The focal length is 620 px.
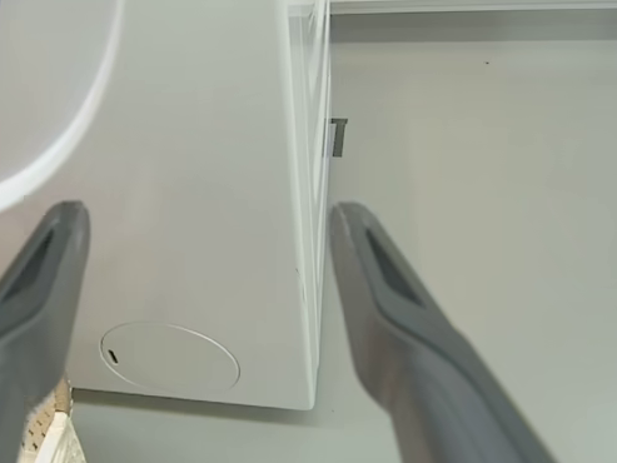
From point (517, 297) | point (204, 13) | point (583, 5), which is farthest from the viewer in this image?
point (583, 5)

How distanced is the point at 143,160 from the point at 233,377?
20.5 cm

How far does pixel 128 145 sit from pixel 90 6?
2.80 inches

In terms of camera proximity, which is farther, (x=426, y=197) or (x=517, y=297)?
(x=426, y=197)

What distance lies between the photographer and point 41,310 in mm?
75

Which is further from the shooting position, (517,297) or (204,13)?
(517,297)

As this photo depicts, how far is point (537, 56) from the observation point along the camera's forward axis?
87.0cm

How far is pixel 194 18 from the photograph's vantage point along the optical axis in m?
0.25

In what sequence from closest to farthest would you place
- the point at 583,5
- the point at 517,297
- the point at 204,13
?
1. the point at 204,13
2. the point at 517,297
3. the point at 583,5

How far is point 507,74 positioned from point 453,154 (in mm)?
184

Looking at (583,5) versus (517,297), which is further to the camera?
(583,5)

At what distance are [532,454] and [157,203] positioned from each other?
28.0 centimetres

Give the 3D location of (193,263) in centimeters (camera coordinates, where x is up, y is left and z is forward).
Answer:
(-1.9, 6.8, 36.6)

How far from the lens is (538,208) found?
67.7cm

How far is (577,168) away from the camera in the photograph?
0.72 metres

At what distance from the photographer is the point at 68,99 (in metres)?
0.30

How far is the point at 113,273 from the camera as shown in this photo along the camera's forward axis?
14.85 inches

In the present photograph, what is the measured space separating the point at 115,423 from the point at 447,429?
47.6 cm

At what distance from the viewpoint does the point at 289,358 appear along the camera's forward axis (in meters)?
0.43

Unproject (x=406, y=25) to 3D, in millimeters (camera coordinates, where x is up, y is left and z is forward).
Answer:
(304, -142, 934)

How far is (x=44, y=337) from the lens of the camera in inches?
3.00

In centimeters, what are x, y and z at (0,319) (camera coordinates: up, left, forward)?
(-1.1, 3.8, 7.3)

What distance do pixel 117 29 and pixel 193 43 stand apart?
3.4 centimetres
